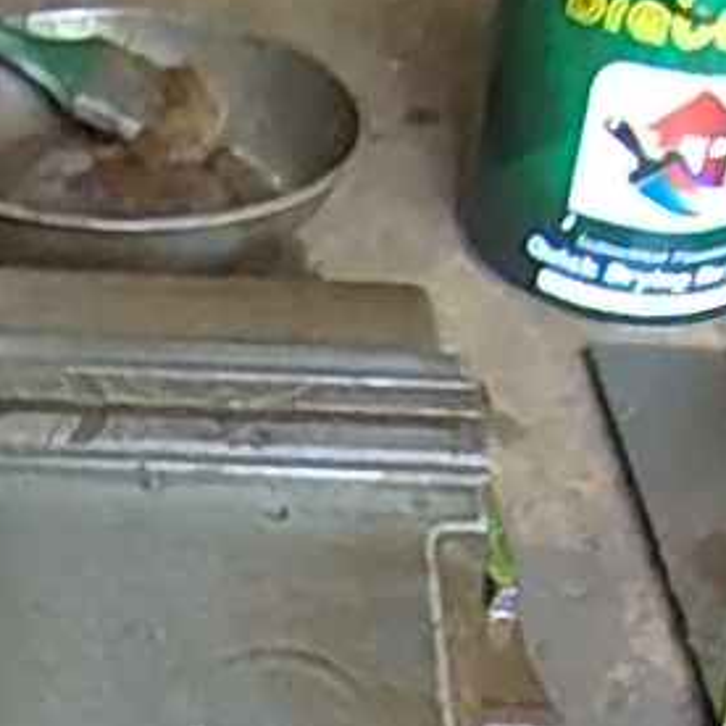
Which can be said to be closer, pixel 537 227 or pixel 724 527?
pixel 724 527

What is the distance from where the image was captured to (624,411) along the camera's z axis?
756 millimetres

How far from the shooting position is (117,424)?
1.717 feet

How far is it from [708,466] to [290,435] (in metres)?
0.279

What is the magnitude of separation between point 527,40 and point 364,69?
0.276m

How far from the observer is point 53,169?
3.009ft

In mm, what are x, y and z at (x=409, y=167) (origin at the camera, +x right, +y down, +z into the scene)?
(26, -113, 943)

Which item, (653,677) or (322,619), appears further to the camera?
(653,677)

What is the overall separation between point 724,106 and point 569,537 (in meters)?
0.208

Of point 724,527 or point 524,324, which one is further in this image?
point 524,324

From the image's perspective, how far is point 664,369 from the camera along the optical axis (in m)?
0.807

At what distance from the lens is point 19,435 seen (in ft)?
1.696

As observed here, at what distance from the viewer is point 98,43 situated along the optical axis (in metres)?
0.933

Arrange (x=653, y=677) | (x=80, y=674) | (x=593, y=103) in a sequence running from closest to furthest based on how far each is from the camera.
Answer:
(x=80, y=674), (x=653, y=677), (x=593, y=103)

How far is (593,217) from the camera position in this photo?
79.5cm

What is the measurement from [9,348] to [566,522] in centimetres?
27.8

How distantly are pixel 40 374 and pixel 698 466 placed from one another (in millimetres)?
326

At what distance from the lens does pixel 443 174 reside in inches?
37.53

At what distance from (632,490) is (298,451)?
0.248 metres

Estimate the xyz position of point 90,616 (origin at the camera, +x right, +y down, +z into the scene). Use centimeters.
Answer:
(-7.7, 7.2, 46.7)

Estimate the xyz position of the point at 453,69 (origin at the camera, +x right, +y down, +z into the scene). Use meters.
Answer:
(0.056, -0.183, 1.016)

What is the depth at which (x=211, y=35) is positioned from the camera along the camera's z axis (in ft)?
3.103

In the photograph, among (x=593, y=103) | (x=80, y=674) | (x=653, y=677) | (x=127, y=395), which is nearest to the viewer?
(x=80, y=674)
